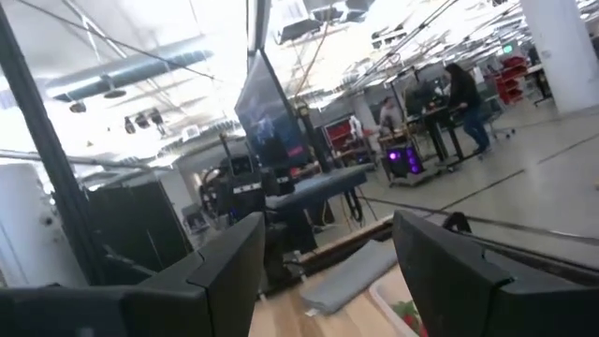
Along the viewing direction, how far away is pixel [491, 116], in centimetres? Somewhere near 530.2 centimetres.
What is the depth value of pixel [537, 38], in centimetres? Approximately 452.9 centimetres.
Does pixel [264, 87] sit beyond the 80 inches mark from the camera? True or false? False
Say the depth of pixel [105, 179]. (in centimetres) Looks like 441.5 centimetres.
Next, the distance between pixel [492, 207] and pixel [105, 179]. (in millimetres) That's roughly 4935 millimetres.
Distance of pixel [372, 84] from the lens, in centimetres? 519.8 centimetres from the camera.
